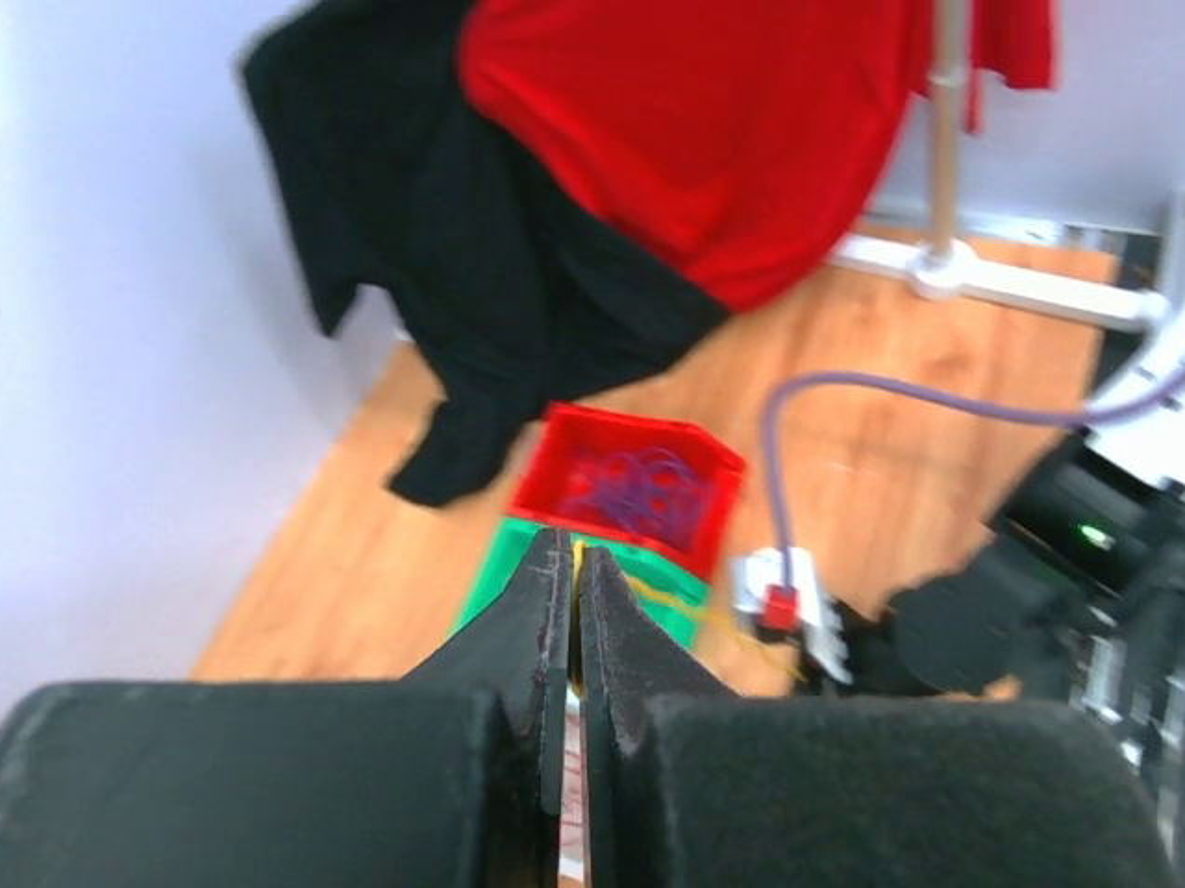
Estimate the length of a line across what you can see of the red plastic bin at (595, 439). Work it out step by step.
Actual size: about 18.2 cm
Opposite edges: (537, 447), (728, 512)
Apparent size = sqrt((728 - 537)^2 + (512 - 447)^2) = 202 px
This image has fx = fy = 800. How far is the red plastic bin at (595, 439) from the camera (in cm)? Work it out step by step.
Depth = focal length * actual size / apparent size = 800 * 18.2 / 202 = 72.1 cm
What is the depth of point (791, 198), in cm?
76.1
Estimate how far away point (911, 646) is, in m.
0.389
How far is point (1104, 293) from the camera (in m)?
0.716
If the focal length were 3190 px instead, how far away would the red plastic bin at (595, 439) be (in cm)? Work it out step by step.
Depth = focal length * actual size / apparent size = 3190 * 18.2 / 202 = 287.4 cm
